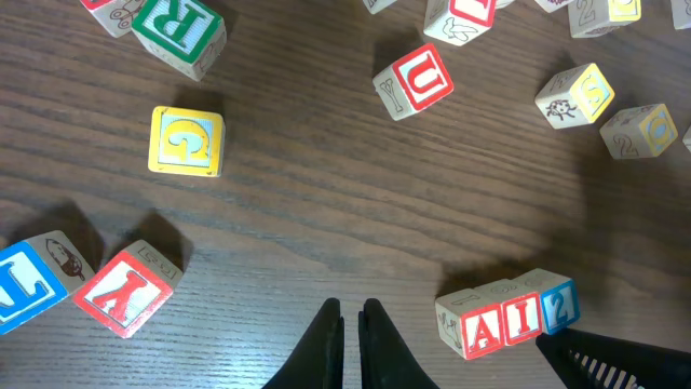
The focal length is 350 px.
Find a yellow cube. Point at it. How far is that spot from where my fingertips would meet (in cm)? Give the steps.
Where the fingertips would meet: at (344, 319), depth ≈ 9.5 cm
Yellow cube: at (639, 133), depth ≈ 24.8 cm
Ahead = object depth - fingertip depth = 24.8 - 9.5 = 15.3 cm
Right of the fingertips ≈ 20.9 cm
Down from the fingertips ≈ -7.8 cm
Straight-line distance = sqrt(ahead^2 + right^2 + down^2) = sqrt(15.3^2 + 20.9^2 + (-7.8)^2) = 27.1 cm
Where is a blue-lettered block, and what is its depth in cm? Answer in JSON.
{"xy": [555, 286], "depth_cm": 23.1}
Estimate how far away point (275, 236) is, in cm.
20.5
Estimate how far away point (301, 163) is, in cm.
20.8
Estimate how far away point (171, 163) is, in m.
0.160
